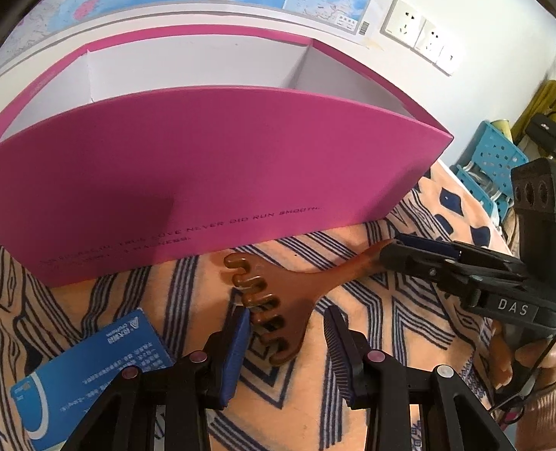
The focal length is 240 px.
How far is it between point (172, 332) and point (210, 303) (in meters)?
0.028

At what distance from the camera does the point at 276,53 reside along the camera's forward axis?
25.3cm

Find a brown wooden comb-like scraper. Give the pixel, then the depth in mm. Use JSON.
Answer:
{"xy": [275, 296], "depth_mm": 125}

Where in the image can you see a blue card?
(95, 369)

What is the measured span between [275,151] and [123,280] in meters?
0.114

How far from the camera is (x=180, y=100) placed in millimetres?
63

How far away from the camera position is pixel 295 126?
90mm

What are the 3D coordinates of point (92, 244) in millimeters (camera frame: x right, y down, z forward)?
(-94, 6, 93)

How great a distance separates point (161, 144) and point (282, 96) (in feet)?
0.148

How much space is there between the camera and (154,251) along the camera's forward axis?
121 mm

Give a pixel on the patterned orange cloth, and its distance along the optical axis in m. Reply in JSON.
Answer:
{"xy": [383, 327], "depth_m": 0.138}

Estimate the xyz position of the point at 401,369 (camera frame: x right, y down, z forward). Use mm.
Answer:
(41, 47, 60)

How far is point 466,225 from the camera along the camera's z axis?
0.846ft

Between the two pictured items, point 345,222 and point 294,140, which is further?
point 345,222

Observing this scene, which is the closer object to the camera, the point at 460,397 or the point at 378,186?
the point at 460,397

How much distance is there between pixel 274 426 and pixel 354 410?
4.7 centimetres

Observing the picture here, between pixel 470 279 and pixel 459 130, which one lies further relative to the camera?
pixel 459 130

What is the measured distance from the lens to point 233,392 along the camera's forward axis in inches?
2.70

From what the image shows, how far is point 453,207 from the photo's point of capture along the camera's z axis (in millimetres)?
273

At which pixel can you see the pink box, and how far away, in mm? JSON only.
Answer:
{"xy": [210, 166], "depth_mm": 91}

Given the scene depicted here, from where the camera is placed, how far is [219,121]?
7.5 centimetres
